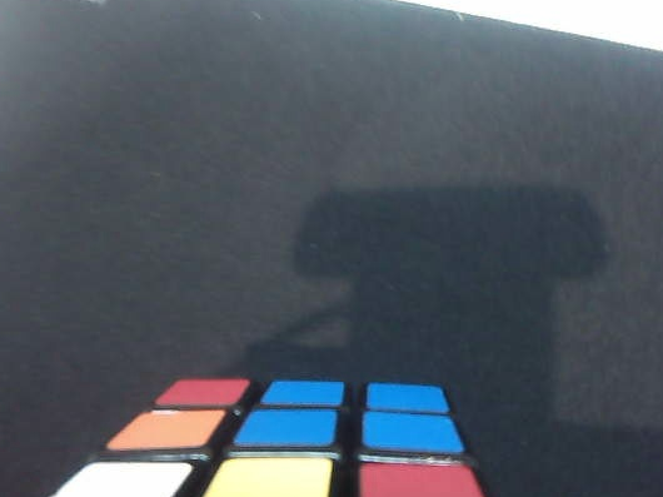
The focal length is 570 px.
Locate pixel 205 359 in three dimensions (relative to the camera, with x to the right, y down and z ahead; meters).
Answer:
(-0.037, 0.033, 0.168)

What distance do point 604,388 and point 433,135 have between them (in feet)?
0.271

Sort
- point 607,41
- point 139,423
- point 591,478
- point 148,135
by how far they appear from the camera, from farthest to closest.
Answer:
point 148,135
point 607,41
point 591,478
point 139,423

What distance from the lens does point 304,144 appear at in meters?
0.176

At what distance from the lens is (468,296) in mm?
155

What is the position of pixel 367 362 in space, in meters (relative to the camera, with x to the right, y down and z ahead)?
(0.010, 0.032, 0.157)

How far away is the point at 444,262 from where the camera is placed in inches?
6.24

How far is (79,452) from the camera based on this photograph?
17.1cm

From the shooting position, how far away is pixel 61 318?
0.181 metres

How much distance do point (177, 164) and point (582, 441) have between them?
14.2cm

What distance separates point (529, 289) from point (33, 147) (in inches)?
6.60

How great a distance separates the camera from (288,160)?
0.576ft

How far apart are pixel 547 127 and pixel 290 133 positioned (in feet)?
0.249

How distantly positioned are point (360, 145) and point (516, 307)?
0.213 ft

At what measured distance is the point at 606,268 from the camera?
5.85 inches

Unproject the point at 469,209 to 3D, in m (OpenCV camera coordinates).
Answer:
(0.039, -0.011, 0.160)

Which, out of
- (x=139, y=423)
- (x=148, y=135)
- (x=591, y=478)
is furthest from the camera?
(x=148, y=135)

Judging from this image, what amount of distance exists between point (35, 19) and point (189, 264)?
0.371 feet

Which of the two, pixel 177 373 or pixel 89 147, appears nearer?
pixel 177 373

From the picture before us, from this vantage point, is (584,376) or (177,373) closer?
(584,376)

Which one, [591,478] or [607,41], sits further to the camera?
[607,41]

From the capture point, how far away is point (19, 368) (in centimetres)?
18.1

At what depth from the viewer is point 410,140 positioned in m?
0.168
